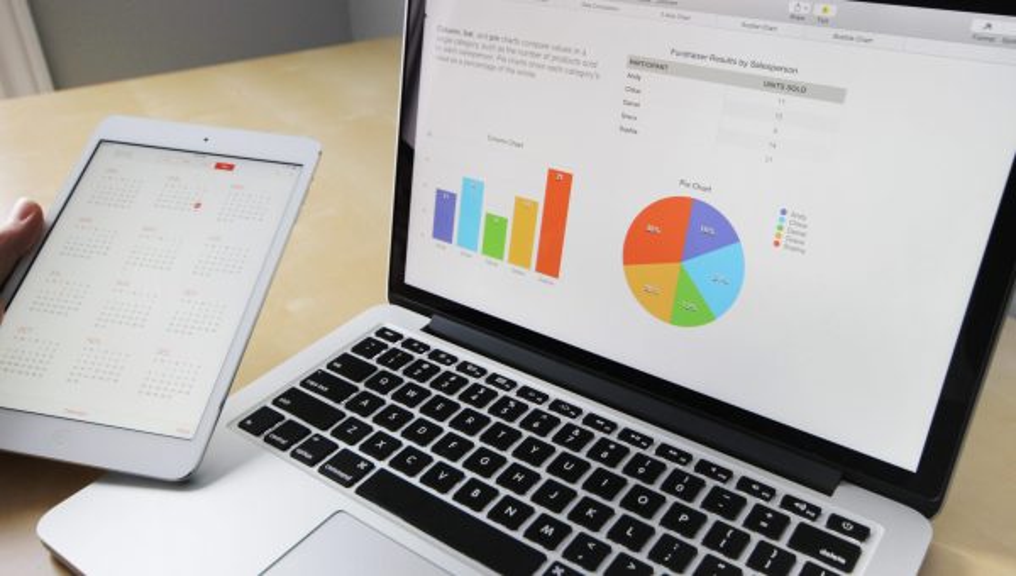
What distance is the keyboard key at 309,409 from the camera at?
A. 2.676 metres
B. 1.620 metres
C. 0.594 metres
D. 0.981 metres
C.
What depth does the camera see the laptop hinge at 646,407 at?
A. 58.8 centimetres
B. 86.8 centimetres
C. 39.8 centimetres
A.
